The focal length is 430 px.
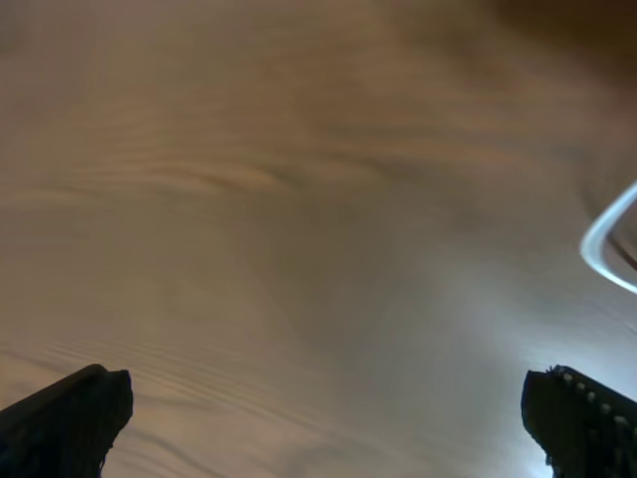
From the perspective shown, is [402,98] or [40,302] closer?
[402,98]

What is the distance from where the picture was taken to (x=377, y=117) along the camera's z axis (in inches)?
10.03

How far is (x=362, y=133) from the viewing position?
0.261 m

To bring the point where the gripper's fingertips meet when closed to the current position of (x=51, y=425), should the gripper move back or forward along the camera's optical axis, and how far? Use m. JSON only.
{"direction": "back", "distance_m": 0.019}

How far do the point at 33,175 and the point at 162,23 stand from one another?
10.16 inches

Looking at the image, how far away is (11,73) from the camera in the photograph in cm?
48.1

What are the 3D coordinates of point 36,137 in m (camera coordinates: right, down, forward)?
(-0.304, -0.110, 0.469)

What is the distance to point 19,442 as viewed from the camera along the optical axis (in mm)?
69

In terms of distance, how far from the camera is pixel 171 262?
1.226ft

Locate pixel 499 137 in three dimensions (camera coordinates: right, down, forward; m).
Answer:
(0.094, -0.053, 0.220)

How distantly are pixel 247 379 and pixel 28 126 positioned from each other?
0.374m

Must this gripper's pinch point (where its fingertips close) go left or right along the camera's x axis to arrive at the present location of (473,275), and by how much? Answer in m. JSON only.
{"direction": "right", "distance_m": 0.084}

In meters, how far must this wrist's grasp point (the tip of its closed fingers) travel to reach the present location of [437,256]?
0.167

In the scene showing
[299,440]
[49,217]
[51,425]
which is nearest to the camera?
[51,425]

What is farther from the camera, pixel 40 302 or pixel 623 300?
pixel 40 302

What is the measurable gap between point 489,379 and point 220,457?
25.0cm

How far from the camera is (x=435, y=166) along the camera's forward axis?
24.0 centimetres

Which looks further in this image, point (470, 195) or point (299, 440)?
point (299, 440)

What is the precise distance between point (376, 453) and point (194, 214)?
224 mm

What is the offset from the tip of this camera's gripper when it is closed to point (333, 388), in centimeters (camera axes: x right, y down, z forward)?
(0.9, 7.0, 20.3)

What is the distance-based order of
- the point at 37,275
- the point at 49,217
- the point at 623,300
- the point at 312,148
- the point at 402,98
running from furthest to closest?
the point at 37,275
the point at 49,217
the point at 312,148
the point at 402,98
the point at 623,300

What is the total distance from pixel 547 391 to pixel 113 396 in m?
0.096

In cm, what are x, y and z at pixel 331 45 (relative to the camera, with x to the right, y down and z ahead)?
(0.8, -11.9, 26.5)

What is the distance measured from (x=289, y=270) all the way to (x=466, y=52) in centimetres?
17.5

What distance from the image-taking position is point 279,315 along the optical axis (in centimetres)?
31.6

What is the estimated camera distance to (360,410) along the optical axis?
0.289 m

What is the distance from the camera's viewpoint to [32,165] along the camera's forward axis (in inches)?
18.94
